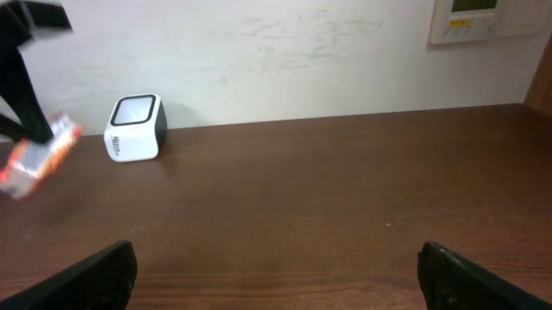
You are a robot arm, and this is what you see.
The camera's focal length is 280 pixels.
(1) Depth to the point at column 259, row 102, please. Measure in cm. A rough figure will do. Answer in JSON.
Solution: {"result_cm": 62}
(2) Depth to the point at column 146, row 245, please. Measure in cm. A rough figure will do. Answer in JSON.
Solution: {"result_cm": 33}
(3) Depth to the point at column 50, row 60, please. Measure in cm. A rough figure will do. Answer in JSON.
Solution: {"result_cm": 56}
